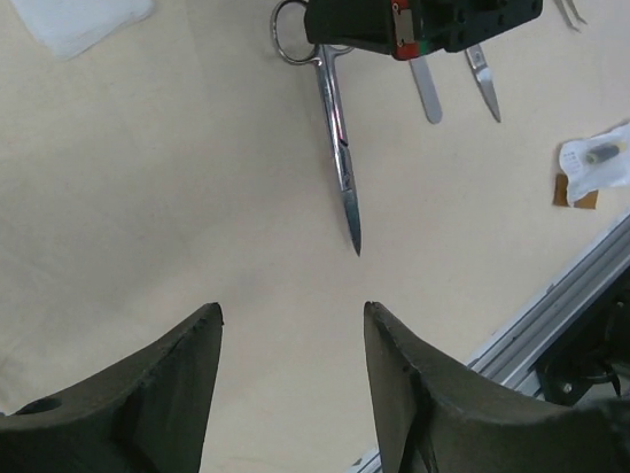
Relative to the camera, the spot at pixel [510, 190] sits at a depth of 0.323 m.
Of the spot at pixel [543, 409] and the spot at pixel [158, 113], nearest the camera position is the spot at pixel [543, 409].
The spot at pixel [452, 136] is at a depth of 0.288 m.
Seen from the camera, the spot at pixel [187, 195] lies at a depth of 0.218 m.
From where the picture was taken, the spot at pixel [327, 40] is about 0.192 m away.
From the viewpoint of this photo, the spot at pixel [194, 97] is 0.210 m away.
